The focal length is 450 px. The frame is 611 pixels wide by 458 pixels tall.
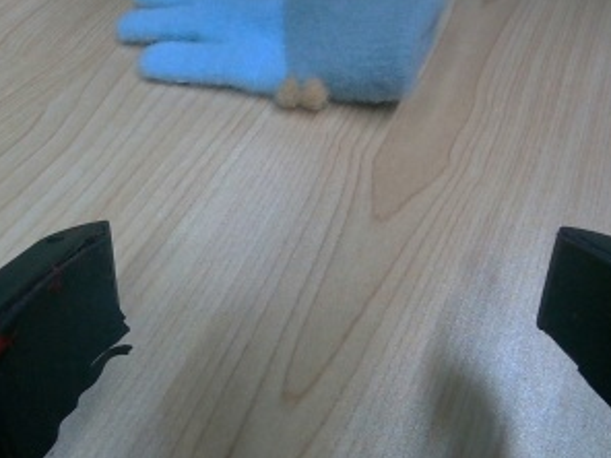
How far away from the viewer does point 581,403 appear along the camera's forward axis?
109 mm

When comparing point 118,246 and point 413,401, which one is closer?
point 413,401

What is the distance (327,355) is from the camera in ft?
0.376

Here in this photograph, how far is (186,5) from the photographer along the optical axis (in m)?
0.185

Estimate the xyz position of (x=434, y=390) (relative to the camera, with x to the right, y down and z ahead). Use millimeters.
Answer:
(31, 39, 110)

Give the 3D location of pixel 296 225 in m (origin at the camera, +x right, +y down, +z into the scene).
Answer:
(-0.003, -0.001, 0.136)

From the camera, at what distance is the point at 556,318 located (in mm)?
89

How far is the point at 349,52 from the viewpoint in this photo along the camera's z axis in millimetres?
155

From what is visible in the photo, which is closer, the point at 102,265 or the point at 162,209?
the point at 102,265

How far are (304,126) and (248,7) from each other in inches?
2.32

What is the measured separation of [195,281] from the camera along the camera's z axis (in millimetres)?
126

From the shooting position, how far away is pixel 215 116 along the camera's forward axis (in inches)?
6.36

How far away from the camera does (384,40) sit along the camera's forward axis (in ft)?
0.508

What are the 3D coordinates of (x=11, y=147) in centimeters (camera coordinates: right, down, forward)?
(-10.5, -2.9, 15.4)

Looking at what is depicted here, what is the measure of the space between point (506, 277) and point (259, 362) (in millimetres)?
72

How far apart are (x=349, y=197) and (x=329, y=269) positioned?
0.087 ft

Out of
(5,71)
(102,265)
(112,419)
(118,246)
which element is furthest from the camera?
(5,71)

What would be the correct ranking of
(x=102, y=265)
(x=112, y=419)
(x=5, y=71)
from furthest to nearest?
(x=5, y=71) → (x=112, y=419) → (x=102, y=265)

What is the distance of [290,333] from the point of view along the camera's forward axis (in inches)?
4.64

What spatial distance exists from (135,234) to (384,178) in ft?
0.263

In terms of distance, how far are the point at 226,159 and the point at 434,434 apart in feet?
0.334

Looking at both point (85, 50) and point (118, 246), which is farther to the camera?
point (85, 50)
